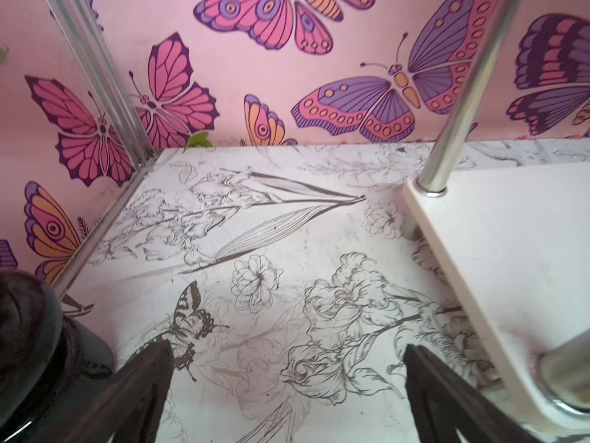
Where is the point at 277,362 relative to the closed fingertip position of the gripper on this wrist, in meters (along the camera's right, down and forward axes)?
(-0.013, 0.062, 0.114)

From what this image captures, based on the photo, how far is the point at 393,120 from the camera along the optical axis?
0.427 metres

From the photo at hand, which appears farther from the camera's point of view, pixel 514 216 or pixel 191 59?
pixel 191 59

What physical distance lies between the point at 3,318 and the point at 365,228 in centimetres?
31.0

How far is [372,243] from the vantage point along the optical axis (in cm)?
28.9

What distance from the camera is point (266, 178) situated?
375 mm

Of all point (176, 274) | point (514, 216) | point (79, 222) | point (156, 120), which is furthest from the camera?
point (156, 120)

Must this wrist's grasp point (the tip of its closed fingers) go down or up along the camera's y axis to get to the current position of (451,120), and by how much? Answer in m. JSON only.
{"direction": "up", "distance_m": 0.127}

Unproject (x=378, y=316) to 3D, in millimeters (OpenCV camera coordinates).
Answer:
(77, 82, 233)

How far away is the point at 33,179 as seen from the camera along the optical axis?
30.9 cm

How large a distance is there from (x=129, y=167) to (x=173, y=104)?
0.461 ft

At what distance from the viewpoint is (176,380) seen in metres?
0.204

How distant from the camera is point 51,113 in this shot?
1.079ft

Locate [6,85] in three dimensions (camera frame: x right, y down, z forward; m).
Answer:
(-0.346, -0.153, 0.285)

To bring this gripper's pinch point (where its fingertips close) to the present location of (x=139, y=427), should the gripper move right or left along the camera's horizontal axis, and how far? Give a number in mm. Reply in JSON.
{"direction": "left", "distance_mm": 47}

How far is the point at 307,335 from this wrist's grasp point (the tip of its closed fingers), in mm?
136

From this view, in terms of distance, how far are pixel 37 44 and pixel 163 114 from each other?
0.538ft

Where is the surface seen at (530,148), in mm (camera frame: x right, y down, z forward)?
(369, -107, 397)

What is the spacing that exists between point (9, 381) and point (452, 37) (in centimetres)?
54.4

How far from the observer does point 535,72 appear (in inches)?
14.77

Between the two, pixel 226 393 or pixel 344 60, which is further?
pixel 344 60

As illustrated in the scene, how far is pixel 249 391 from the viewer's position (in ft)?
0.647

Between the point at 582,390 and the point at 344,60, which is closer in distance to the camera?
the point at 582,390

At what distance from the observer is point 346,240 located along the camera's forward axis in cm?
29.3

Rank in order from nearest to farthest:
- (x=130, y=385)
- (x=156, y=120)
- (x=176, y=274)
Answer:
(x=130, y=385), (x=176, y=274), (x=156, y=120)

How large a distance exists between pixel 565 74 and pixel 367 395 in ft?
1.683

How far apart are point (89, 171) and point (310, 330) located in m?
0.405
